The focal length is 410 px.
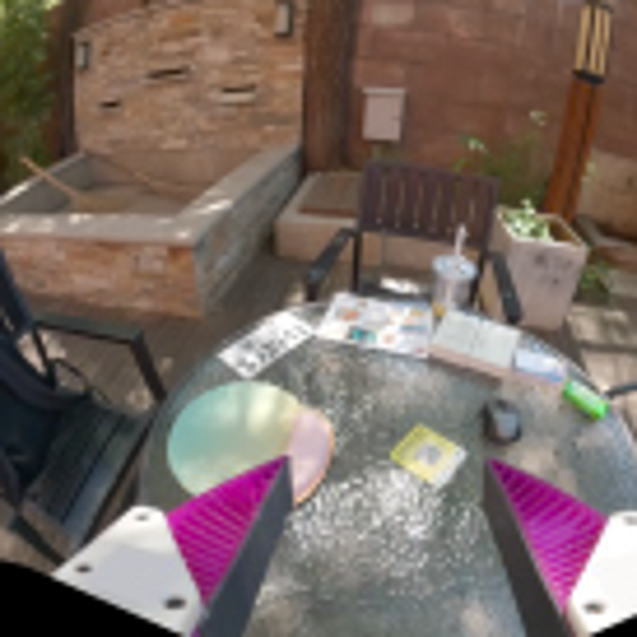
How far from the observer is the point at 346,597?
0.384 m

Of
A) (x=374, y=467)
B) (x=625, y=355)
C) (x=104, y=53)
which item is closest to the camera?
(x=374, y=467)

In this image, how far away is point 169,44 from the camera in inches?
111.60

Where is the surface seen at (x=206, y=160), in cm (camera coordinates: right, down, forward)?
(-107.1, -143.1, 346.1)

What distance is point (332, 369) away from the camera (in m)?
0.700

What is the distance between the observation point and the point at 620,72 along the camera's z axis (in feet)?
7.506

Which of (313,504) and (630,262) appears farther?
(630,262)

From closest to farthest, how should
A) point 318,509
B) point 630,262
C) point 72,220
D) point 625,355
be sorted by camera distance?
1. point 318,509
2. point 625,355
3. point 72,220
4. point 630,262

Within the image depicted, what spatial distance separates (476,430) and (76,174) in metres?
4.386

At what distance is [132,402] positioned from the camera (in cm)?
158.6

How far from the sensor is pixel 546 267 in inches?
68.76

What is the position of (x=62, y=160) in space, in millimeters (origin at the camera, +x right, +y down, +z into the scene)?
(-2969, -1711, 3600)

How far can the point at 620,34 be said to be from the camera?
6.819 ft

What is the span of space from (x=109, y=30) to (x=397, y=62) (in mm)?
2893

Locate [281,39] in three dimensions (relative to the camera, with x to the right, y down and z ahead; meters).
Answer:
(-0.400, -2.233, 2.717)

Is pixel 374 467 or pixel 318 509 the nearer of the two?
pixel 318 509

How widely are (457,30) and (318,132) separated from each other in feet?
4.854

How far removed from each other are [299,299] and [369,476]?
5.600ft

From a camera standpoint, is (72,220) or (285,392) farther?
(72,220)

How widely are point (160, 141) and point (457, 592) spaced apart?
4029 mm

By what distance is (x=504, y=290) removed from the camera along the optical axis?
1076 mm

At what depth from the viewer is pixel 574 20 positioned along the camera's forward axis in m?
2.196

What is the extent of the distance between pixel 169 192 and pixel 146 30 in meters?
1.667
